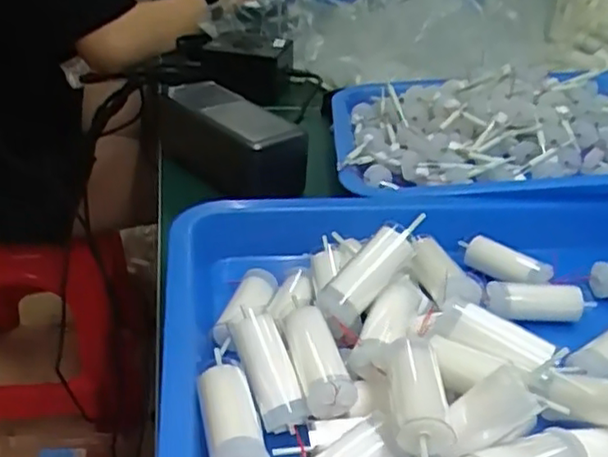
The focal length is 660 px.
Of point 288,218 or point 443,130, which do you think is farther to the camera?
point 443,130

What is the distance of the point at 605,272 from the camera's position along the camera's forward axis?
39.2cm

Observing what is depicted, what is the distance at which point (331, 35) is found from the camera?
28.71 inches

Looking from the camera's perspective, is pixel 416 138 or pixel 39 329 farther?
pixel 39 329

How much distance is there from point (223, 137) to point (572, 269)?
0.251m

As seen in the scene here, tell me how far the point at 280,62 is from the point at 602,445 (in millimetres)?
476

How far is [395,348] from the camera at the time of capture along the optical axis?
0.902 feet

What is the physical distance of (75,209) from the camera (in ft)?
2.610

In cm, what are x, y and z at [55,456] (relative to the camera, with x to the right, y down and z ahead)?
(-41.6, 38.1, 108.0)

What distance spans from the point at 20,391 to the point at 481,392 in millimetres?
1036

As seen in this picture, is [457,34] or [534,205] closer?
[534,205]

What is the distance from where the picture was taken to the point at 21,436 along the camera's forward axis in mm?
1122

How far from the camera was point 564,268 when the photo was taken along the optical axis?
44.1 cm

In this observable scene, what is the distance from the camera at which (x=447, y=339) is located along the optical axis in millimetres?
292

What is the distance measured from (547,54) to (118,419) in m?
0.876

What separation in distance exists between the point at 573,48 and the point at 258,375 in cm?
67.7

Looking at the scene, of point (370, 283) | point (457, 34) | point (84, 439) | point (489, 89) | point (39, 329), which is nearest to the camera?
point (370, 283)

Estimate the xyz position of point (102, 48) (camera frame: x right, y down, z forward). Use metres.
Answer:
(-0.231, -0.207, 0.744)

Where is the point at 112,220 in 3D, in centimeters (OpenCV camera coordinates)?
(-31.1, -1.3, 105.2)

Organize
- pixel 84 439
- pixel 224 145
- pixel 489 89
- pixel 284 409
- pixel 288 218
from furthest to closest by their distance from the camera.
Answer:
pixel 84 439
pixel 489 89
pixel 224 145
pixel 288 218
pixel 284 409

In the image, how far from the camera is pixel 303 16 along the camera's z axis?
0.786m

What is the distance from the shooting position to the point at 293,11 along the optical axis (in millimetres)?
886

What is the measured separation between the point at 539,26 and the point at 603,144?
0.323 m
